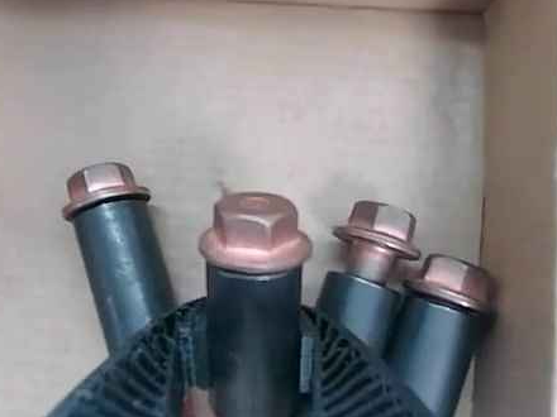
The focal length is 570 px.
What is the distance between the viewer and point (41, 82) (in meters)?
0.156

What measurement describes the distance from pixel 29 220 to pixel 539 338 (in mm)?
122

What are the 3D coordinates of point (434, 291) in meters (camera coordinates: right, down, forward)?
(0.034, 0.018, 0.125)

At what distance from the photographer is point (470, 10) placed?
0.491 feet

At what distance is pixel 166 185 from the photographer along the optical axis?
14.8cm

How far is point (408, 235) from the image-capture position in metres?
0.129

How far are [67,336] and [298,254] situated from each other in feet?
0.229

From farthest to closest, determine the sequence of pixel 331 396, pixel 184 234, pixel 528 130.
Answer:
pixel 184 234 → pixel 528 130 → pixel 331 396

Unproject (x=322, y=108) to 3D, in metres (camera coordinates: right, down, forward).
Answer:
(0.011, -0.026, 0.149)

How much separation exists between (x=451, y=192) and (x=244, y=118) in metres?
0.055

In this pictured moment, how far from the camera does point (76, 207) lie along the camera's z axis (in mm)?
131

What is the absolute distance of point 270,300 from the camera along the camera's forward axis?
4.33 inches

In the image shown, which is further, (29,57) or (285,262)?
(29,57)

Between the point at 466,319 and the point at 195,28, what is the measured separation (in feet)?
0.328

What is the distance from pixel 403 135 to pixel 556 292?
0.058 m

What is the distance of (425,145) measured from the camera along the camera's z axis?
0.477ft

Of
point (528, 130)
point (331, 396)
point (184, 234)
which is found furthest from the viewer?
point (184, 234)

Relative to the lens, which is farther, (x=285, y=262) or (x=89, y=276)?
(x=89, y=276)

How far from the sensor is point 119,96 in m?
0.153

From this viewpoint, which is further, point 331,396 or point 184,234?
point 184,234

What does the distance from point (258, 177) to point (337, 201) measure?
0.021 metres

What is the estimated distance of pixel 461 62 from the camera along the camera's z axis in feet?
0.488

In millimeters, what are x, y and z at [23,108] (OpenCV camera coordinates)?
(-69, -27, 155)
